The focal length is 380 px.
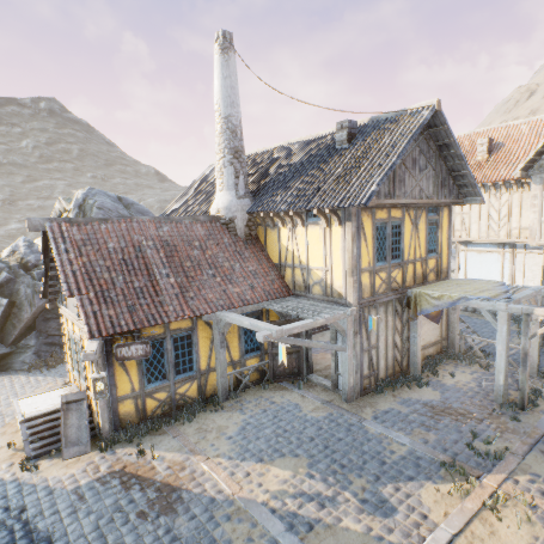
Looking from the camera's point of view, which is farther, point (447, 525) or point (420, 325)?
point (420, 325)

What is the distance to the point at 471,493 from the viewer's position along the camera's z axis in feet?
24.6

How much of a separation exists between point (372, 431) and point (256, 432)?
10.0 feet

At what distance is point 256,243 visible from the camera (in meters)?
14.1

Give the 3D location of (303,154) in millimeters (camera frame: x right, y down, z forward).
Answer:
(1206, -4490, 14652)

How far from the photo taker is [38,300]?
649 inches

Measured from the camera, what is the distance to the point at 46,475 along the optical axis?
8.90 m

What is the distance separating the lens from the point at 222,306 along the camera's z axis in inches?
459

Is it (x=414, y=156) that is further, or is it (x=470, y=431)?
(x=414, y=156)

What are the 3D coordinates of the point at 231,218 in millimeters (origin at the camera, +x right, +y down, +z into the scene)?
(-1450, -1940, 13838)

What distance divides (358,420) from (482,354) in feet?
21.5

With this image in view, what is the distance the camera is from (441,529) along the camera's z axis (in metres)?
6.68

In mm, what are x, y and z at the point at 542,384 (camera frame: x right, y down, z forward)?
(8407, 3491, 11673)

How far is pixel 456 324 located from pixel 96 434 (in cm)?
1272

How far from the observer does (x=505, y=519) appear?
6.88 meters

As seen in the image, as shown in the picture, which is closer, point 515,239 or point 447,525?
point 447,525

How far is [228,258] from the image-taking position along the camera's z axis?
13.2 m

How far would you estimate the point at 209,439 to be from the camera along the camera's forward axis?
9.98 m

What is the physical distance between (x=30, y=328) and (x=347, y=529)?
15.4m

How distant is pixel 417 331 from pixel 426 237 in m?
3.33

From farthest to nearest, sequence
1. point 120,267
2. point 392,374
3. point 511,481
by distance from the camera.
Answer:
point 392,374 → point 120,267 → point 511,481

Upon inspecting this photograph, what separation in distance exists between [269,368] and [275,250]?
416 centimetres

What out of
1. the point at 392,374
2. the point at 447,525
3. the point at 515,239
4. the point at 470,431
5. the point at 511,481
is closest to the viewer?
the point at 447,525
